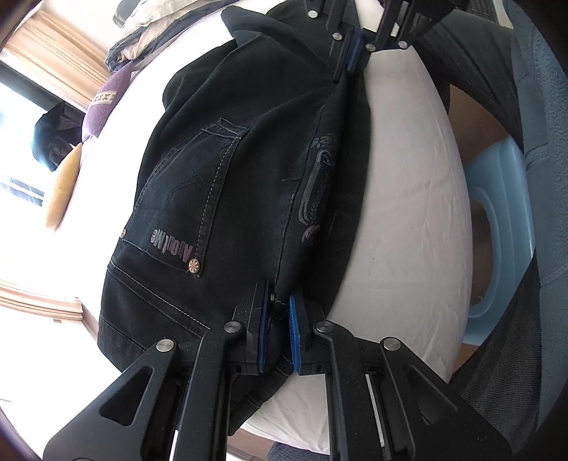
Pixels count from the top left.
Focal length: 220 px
1. Say the depth of the white bed @ [400, 199]. Answer in centimeters. If something is missing from the image, reply "missing".
12.1
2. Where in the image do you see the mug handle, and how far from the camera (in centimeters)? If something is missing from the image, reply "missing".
missing
3. What's the camera depth reading for pixel [150, 64]? Answer in centimeters.
64.2
